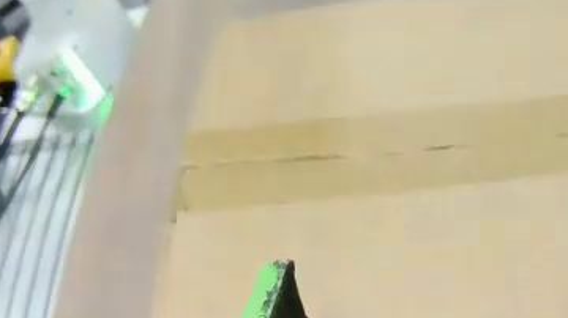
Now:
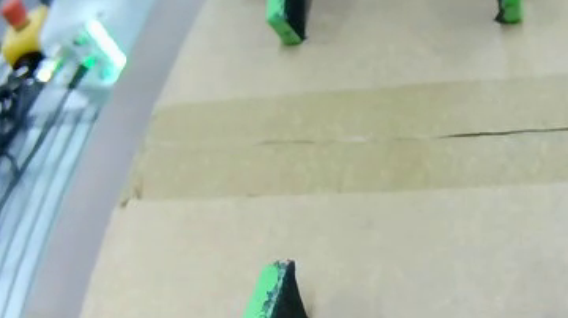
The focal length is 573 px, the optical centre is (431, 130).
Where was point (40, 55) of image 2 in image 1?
[13, 85]
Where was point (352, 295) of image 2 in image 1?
[375, 268]
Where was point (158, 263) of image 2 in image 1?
[218, 259]
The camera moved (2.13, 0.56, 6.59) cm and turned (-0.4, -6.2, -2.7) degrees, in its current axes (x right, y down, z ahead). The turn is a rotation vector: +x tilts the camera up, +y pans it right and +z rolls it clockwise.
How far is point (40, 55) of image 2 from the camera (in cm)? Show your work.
In image 1: (13, 85)
Lens distortion: too large to triangulate
Depth ≈ 66.2 cm
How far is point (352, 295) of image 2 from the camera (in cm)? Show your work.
In image 1: (375, 268)
Lens distortion: small
Without the rotation = (375, 268) rotated by (0.4, 6.2, 2.7) degrees = (431, 262)
Shift in x = 431 − 352 = 79 px
Pixels from centre = 431 − 431 = 0 px
Depth = (focal length × move right − pixels from centre × move ahead) ÷ shift = (573 × 2.13 − 0 × 6.59) ÷ 79 = (1220.49 − 0) ÷ 79 = 1220.49 ÷ 79 = 15.4 cm
